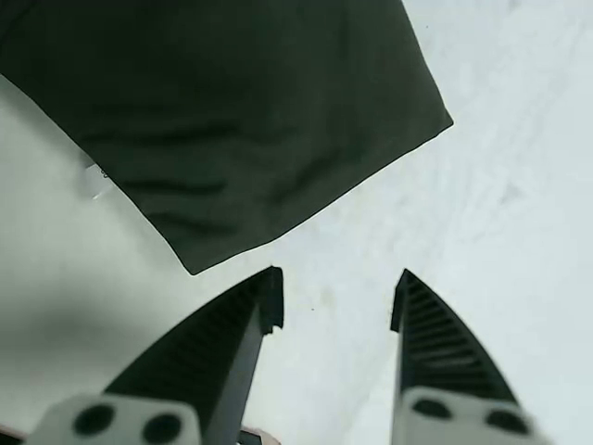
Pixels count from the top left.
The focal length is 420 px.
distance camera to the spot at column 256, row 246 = 22 centimetres
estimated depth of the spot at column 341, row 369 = 25 centimetres
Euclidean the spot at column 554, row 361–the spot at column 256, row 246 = 20 centimetres
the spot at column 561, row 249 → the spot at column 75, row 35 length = 28 centimetres
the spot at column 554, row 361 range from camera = 26 centimetres
